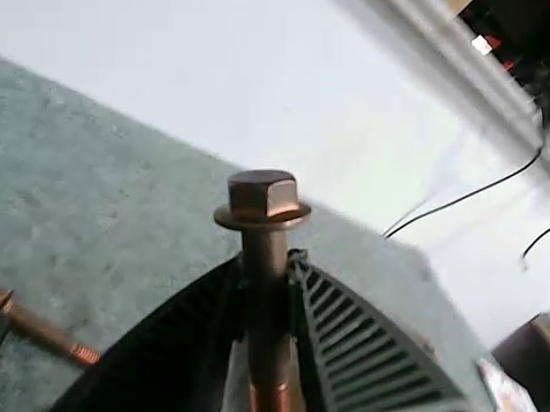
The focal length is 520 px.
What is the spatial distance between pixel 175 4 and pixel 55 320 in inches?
11.66

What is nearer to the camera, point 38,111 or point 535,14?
point 38,111

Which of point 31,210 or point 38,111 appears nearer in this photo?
point 31,210

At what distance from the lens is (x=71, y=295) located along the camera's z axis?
285 millimetres

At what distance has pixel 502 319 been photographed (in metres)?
1.15

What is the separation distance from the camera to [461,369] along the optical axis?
23.51 inches

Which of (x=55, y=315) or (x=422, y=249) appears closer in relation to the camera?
(x=55, y=315)

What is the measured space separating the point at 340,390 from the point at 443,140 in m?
0.67

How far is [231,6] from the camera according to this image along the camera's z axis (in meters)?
0.47

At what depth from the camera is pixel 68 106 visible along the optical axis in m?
0.43

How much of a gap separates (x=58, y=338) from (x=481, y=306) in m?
0.99

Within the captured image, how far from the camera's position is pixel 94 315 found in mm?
285

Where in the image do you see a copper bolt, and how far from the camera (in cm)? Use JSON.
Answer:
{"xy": [264, 208], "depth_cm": 11.1}

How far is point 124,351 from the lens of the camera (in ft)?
0.32

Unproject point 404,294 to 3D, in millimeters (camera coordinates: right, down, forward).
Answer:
(164, 112, 658)

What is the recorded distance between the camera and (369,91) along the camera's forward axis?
59.8cm

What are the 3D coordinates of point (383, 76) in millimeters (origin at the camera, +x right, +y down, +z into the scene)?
(125, -148, 590)

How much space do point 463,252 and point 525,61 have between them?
0.36m
